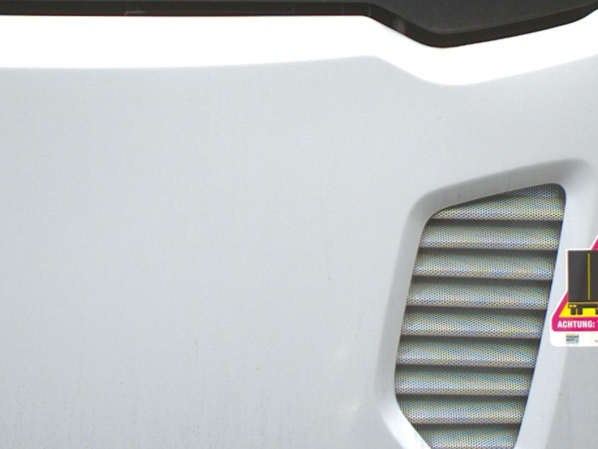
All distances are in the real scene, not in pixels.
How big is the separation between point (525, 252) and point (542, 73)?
31 centimetres

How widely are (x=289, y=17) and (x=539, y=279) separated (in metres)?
0.62

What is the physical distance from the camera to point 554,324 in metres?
3.82

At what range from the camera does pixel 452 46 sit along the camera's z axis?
12.7 ft

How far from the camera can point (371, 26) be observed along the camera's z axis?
12.4 ft

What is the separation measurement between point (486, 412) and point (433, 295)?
22 centimetres

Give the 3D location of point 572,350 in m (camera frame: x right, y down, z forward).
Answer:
(0.46, 0.21, 3.83)

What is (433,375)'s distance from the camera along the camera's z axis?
386 cm

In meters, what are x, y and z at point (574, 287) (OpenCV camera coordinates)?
(0.47, 0.11, 3.83)

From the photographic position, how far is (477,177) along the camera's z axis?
13.4 feet

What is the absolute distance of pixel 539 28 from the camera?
12.7ft

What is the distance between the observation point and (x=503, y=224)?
3.85 meters

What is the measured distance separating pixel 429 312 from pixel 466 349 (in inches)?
3.8

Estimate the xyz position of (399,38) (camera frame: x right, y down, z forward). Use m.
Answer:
(0.17, -0.32, 3.92)

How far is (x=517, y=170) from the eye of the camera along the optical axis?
382 centimetres

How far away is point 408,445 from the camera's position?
12.4 feet

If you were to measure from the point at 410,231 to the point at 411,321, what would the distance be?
166mm

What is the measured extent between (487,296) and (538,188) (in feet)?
0.71
